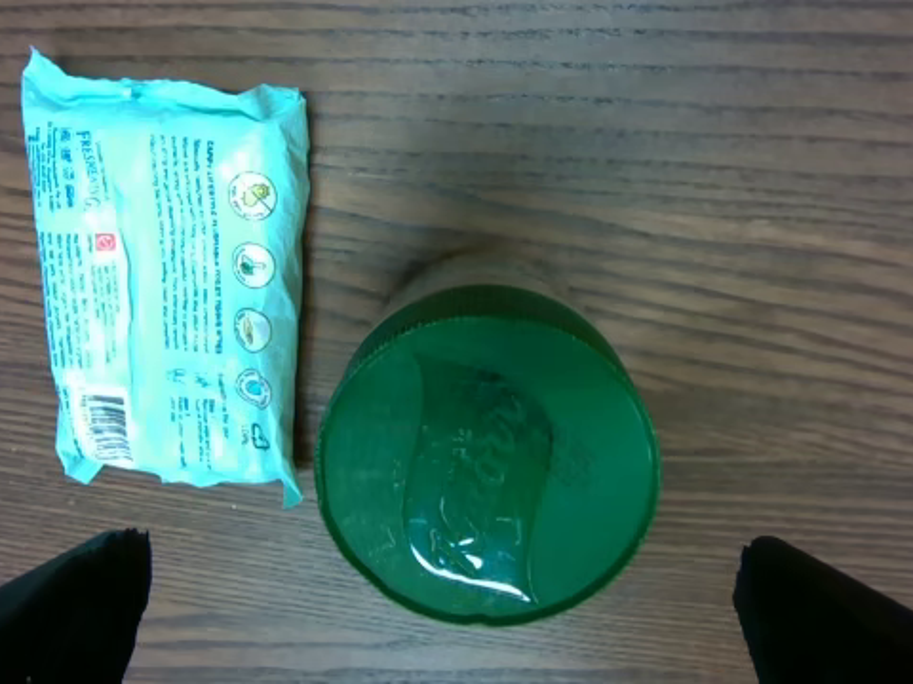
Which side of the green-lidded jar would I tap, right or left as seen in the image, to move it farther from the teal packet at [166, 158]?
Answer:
Left.
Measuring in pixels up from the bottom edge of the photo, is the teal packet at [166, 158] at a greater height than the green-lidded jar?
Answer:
Yes.
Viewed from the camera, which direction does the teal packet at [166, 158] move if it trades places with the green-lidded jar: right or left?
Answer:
Right.
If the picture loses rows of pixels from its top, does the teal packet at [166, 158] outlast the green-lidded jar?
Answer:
No.
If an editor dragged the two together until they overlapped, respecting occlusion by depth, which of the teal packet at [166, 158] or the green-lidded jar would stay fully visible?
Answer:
The green-lidded jar.
